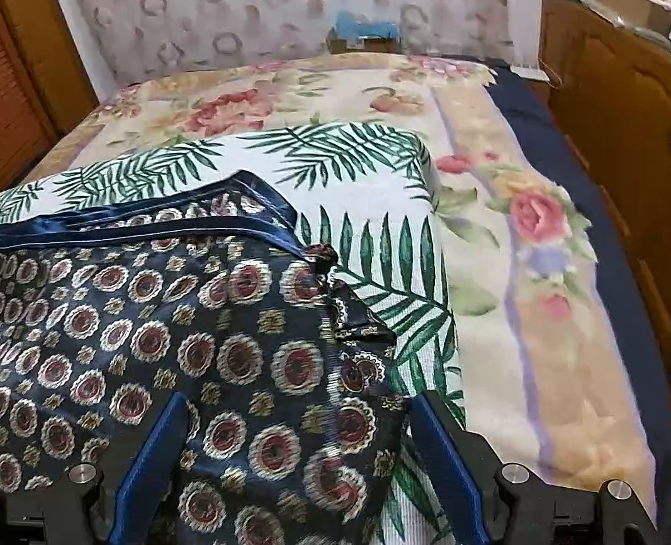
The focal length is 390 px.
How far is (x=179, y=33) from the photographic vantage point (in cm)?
160.6

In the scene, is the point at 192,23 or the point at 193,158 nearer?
the point at 193,158

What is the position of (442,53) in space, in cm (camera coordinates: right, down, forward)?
(55.1, -108.9, 168.4)

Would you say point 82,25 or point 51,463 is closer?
point 51,463

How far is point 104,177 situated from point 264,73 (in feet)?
3.507

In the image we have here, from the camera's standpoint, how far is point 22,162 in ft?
2.916

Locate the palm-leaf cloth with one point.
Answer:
[364,150]

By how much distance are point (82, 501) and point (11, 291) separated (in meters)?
0.157

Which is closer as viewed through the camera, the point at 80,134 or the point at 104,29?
the point at 80,134

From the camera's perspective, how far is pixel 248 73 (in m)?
1.156

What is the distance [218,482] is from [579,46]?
6.078 feet

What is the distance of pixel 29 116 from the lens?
89.3 cm

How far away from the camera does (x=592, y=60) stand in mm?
1141

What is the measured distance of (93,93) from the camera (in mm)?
1702

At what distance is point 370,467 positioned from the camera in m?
0.101

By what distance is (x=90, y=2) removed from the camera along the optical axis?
54.19 inches

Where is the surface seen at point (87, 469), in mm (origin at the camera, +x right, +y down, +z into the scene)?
(-53, 42, 64)

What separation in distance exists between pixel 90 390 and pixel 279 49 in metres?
1.979
